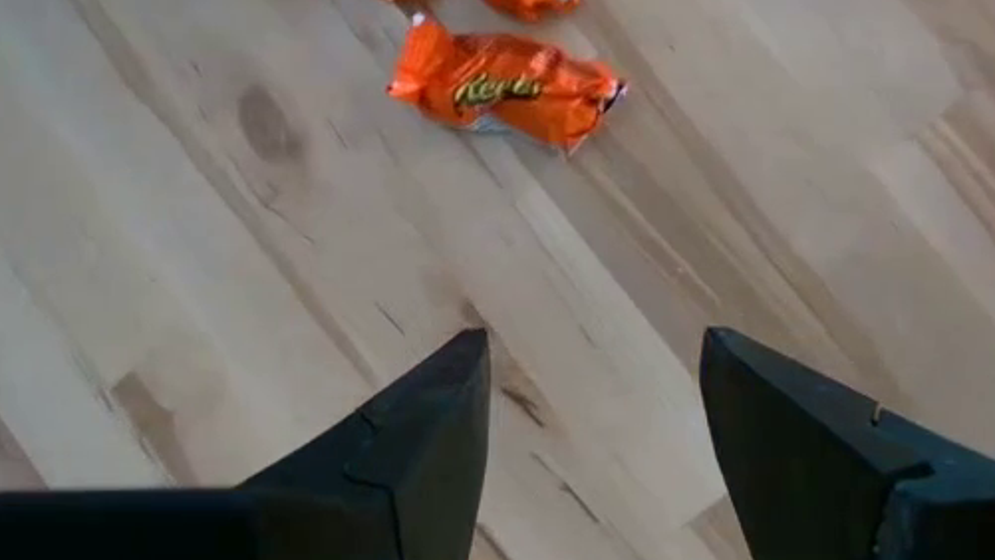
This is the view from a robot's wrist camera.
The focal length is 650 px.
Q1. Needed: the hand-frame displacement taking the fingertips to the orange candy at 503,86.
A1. Left 2.4 centimetres, up 3.1 centimetres, forward 11.4 centimetres

